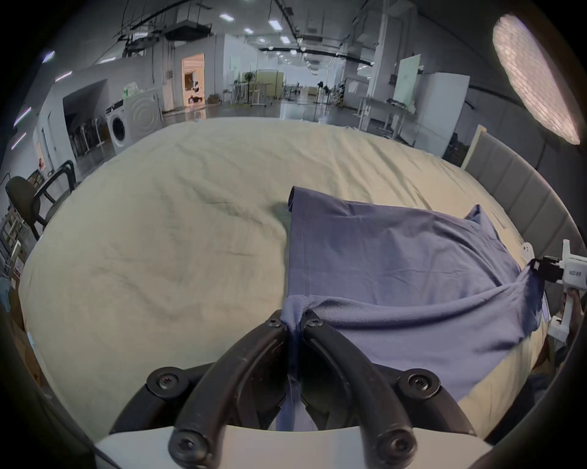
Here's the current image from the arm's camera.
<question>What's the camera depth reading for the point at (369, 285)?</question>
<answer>around 6.5 in</answer>
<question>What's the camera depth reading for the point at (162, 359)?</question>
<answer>around 3.9 in</answer>
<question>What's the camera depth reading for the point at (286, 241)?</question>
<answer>around 8.2 in</answer>
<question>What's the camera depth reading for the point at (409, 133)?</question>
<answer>around 108.5 in</answer>
